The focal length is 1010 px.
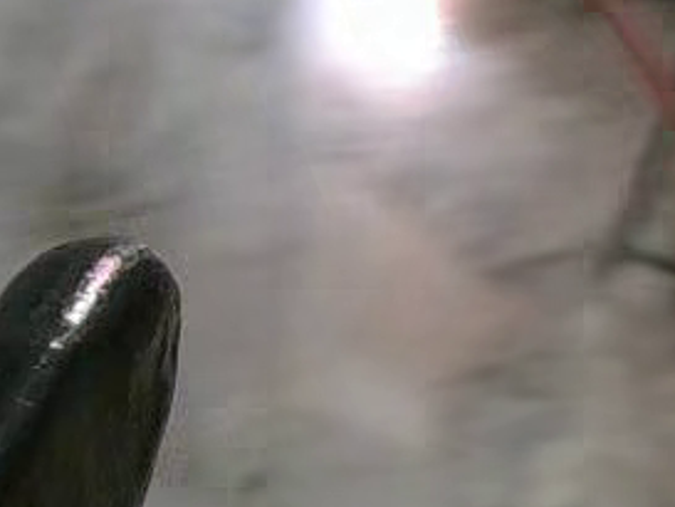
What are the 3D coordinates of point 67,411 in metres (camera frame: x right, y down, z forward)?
(-0.019, 0.011, 0.075)

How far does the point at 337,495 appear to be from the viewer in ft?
3.139

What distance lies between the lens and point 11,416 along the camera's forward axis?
7.0cm

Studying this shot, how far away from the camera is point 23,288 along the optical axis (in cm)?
8.8

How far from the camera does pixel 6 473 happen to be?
0.217ft

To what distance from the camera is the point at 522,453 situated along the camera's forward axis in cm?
103.1

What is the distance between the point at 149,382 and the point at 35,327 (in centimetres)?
1.8

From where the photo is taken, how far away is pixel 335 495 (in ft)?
3.137

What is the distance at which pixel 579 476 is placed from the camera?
102.3 centimetres

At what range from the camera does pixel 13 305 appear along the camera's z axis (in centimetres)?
8.4

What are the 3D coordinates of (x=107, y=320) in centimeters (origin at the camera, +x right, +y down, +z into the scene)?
(-1.9, 0.6, 8.6)

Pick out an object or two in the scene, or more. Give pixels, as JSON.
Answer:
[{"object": "hanger", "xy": [624, 28]}]
